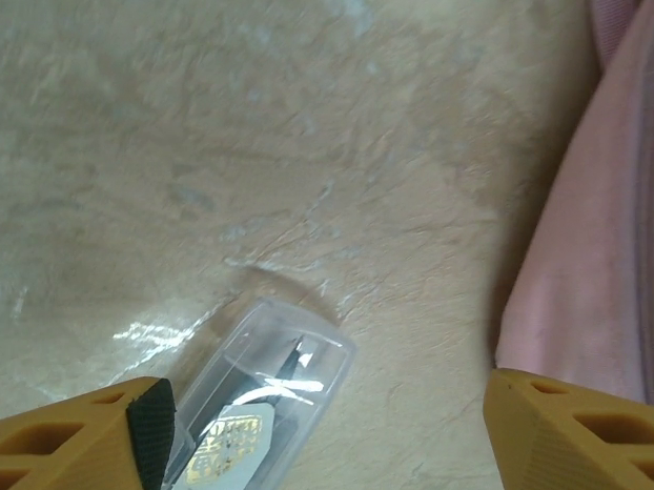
Is the separation between pixel x=625, y=178 and the camera under 22 cm?
1. No 2. Yes
-> 2.
Is the separation between pixel x=509, y=17 and the camera under 30 cm?
1. Yes 2. No
-> 1.
Is the separation between pixel x=92, y=76 and the camera under 13 cm?
1. Yes 2. No
-> 1.
Is the separation between pixel x=403, y=276 and the camera under 9 cm?
1. Yes 2. No
-> 2.
Is the separation between pixel x=325, y=47 and the camera under 7 cm?
1. No 2. Yes
-> 1.
